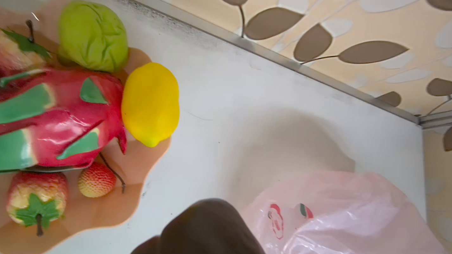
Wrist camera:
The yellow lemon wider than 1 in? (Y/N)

Y

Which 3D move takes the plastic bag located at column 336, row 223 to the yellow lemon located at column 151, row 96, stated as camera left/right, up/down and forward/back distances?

left by 8.2 in, then up by 5.1 in, then back by 1.4 in

